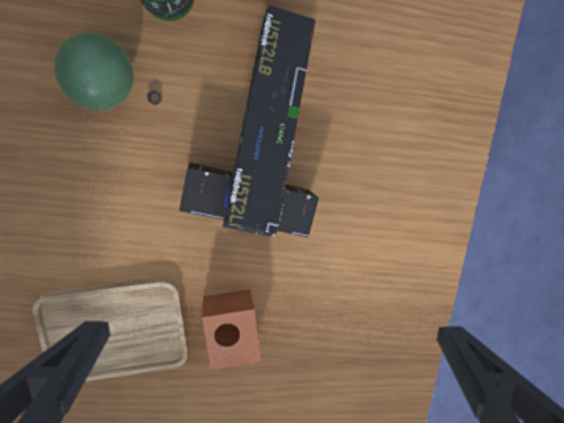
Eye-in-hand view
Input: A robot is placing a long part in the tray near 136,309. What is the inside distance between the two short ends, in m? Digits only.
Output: 0.143
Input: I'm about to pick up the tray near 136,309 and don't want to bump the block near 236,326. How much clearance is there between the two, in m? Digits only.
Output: 0.025
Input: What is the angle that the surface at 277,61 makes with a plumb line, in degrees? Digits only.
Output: 71
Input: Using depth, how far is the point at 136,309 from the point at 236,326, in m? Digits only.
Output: 0.121
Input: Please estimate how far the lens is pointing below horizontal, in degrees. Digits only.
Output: 75
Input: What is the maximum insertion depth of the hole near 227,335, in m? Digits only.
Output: 0.036
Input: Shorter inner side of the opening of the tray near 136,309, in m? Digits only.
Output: 0.097
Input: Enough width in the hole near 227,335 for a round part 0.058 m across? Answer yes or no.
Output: No.
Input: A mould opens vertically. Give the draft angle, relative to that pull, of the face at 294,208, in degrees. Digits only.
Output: 90
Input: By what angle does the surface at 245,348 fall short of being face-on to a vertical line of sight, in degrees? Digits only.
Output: 0
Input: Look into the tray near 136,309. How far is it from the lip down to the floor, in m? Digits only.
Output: 0.010
